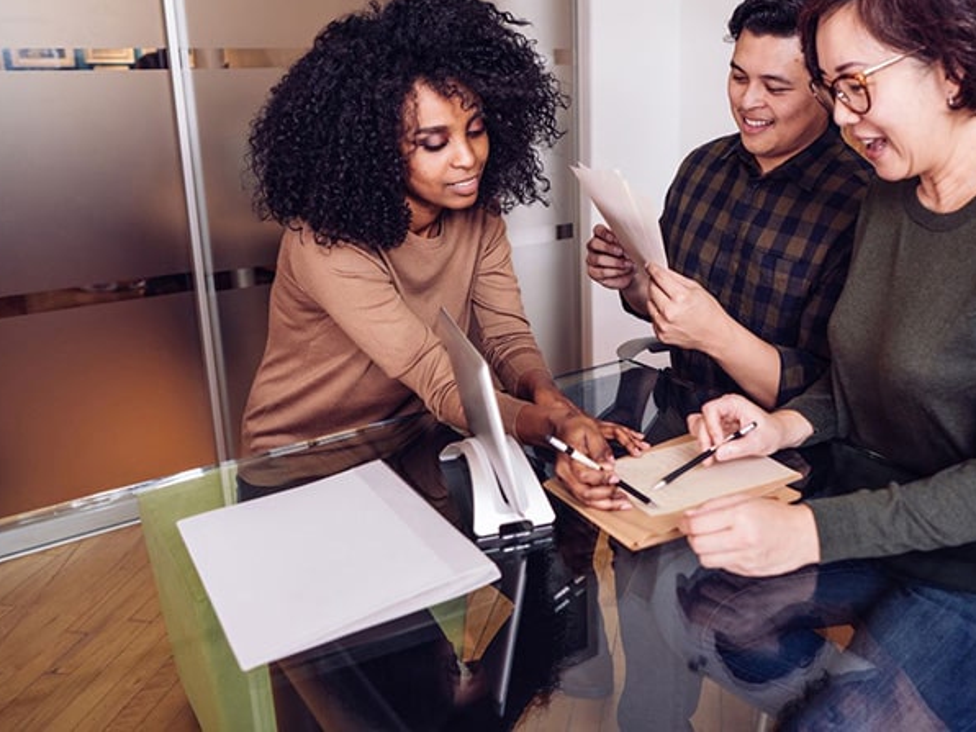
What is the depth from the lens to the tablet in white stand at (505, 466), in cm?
114.6
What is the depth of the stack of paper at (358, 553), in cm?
104.4
